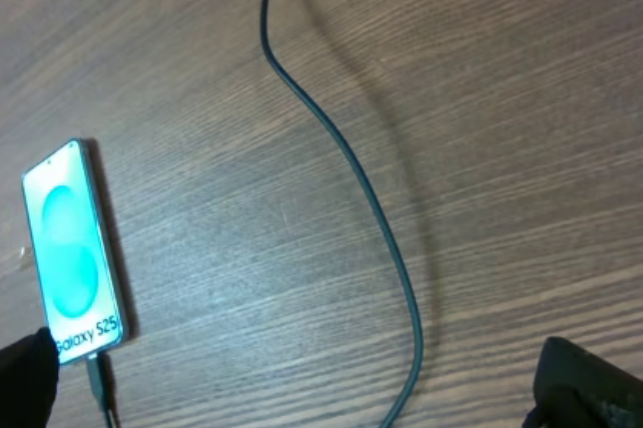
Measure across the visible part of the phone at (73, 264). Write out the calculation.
Physical span ≈ 14.1 cm
Endpoints: (49, 157), (93, 351)
Apparent span = √((93 − 49)² + (351 − 157)²) = 199 px
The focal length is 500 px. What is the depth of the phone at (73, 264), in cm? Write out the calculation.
Distance from the camera = focal length × physical span ÷ apparent span = 500 × 14.1 ÷ 199 = 35.4 cm
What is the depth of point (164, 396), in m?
0.29
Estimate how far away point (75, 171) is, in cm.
34.2
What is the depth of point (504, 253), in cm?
21.9
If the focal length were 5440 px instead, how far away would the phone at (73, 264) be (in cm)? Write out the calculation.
Distance from the camera = focal length × physical span ÷ apparent span = 5440 × 14.1 ÷ 199 = 385.4 cm
